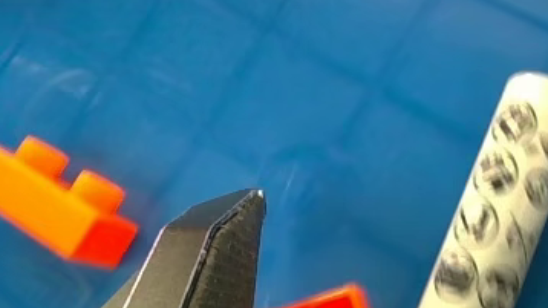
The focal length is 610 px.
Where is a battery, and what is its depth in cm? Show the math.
Location: (496, 219)
Endpoints: (458, 204), (541, 236)
Size in pixels = sqrt((541 - 458)^2 + (236 - 204)^2) = 89 px
Actual size: about 1.4 cm
Distance from the camera = focal length * actual size / size in pixels = 610 * 1.4 / 89 = 9.6 cm
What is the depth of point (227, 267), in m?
0.079
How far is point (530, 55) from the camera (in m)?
0.117
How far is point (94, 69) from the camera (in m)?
0.142
